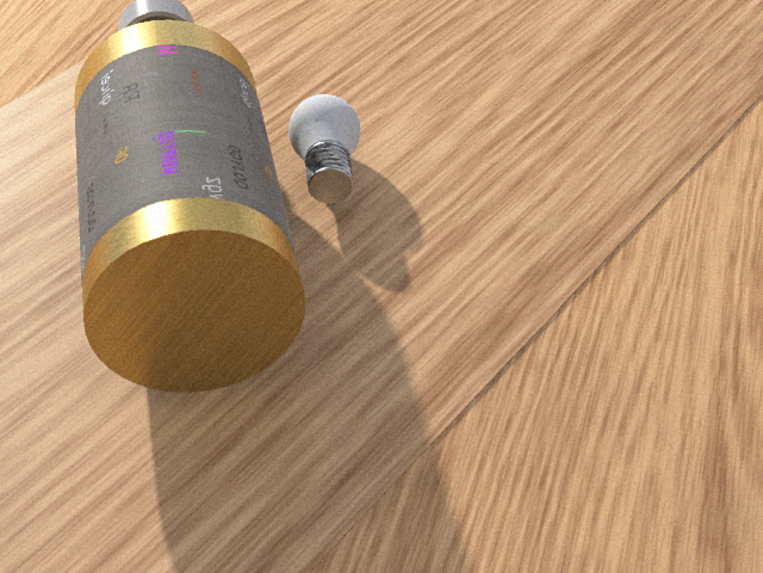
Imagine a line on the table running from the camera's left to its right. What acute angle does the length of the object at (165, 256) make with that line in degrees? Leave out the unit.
78
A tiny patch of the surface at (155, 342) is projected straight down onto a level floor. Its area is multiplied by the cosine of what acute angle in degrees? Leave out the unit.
90
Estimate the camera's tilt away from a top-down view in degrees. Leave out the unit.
47
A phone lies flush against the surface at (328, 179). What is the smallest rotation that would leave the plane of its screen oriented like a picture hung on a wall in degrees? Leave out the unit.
0
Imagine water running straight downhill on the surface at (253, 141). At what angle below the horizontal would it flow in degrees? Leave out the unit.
52
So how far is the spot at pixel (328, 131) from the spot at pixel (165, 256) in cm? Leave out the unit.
12.1
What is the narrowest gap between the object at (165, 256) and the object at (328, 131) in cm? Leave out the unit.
1.4
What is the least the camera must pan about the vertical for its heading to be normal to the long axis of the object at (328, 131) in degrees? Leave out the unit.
84
